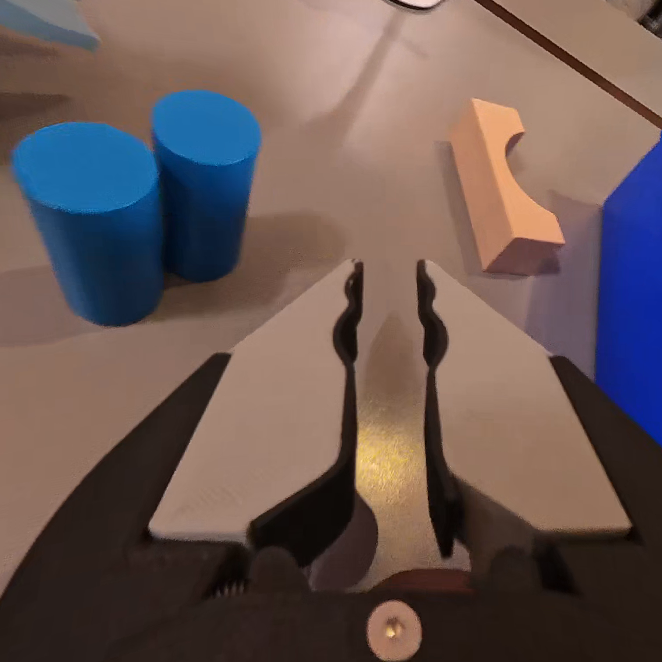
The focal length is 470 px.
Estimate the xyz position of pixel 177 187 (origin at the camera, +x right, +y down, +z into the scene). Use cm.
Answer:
(-4.3, -4.2, 14.0)

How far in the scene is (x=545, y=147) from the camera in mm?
285

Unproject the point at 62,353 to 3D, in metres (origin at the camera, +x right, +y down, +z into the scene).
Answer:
(-0.082, 0.006, 0.160)

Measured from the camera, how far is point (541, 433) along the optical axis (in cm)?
7.5

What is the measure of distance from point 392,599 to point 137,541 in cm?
3.5

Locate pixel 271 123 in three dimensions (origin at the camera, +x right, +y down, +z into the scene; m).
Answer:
(-0.027, -0.101, 0.228)

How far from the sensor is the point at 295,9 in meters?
0.275

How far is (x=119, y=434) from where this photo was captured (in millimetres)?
154

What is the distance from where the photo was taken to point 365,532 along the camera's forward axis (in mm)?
158

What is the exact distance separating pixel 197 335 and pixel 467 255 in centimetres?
13.1

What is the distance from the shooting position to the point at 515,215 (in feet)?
0.663

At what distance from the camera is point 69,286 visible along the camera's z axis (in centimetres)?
14.7

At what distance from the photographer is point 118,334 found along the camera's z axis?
167 mm

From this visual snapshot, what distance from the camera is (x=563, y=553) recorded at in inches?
2.33

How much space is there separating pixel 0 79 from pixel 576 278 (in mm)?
274
